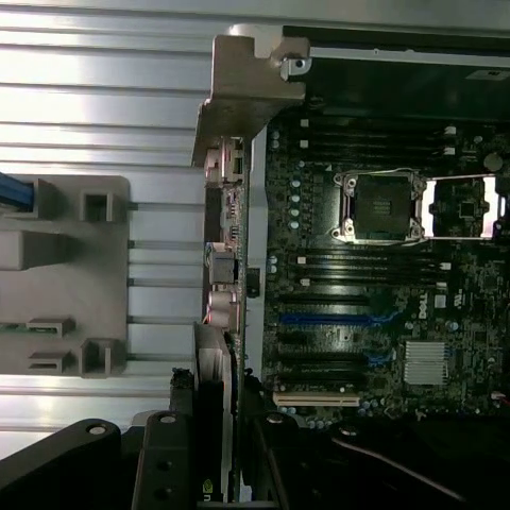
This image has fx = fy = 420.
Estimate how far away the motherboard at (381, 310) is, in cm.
43.3
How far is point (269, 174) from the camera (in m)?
0.422
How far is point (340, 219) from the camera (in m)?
0.425
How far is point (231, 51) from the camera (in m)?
0.109
